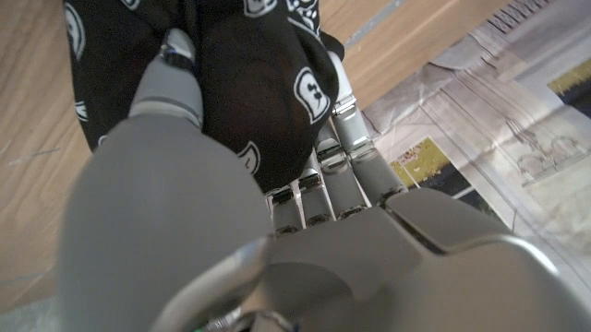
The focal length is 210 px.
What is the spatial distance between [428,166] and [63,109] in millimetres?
563

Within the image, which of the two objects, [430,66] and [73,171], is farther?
[430,66]

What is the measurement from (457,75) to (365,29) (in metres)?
0.309

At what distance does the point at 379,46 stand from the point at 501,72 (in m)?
0.293

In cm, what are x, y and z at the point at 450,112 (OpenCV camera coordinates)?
(33.9, -11.5, 43.8)

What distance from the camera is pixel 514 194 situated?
1.205ft

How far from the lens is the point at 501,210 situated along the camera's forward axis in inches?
14.64

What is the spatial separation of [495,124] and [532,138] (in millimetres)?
56

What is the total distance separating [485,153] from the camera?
15.58 inches

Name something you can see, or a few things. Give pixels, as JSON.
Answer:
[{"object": "bandana", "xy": [249, 83]}]

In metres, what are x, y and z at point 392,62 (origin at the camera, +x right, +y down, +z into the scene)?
(0.198, -0.195, 0.398)

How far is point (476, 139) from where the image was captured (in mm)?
406

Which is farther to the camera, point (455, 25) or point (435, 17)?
point (455, 25)

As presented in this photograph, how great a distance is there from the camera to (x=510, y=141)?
0.382m

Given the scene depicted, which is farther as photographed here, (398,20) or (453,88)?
(453,88)

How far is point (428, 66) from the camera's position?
0.479m

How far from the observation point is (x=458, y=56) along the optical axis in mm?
455

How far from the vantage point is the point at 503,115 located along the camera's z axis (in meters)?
0.393
